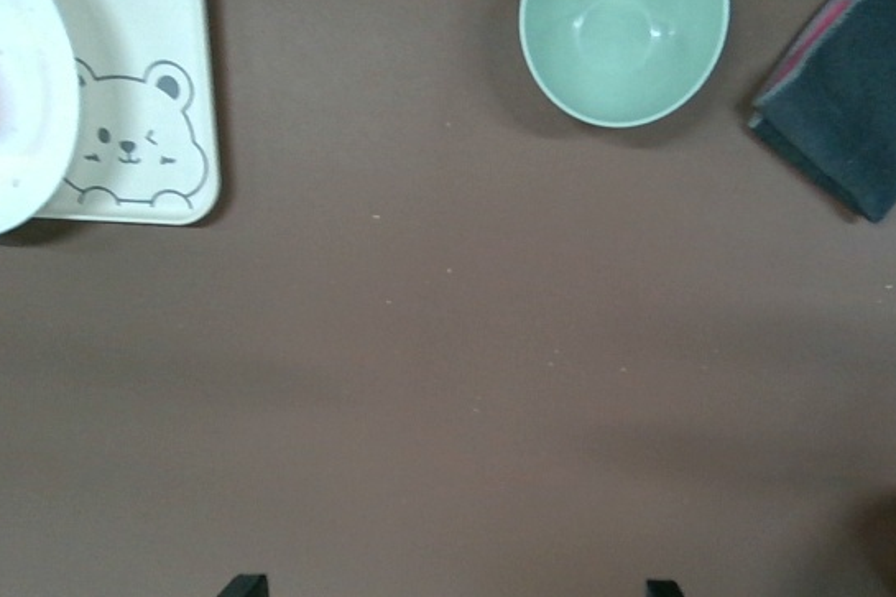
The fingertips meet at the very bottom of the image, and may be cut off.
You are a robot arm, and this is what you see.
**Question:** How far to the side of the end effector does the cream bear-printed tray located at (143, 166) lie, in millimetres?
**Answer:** Measured sideways from the fingers, the position of the cream bear-printed tray located at (143, 166) is 252 millimetres left.

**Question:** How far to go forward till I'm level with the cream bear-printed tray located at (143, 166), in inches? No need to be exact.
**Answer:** Looking down the gripper's axis, the fingertips are behind the cream bear-printed tray located at (143, 166) by 13 inches.

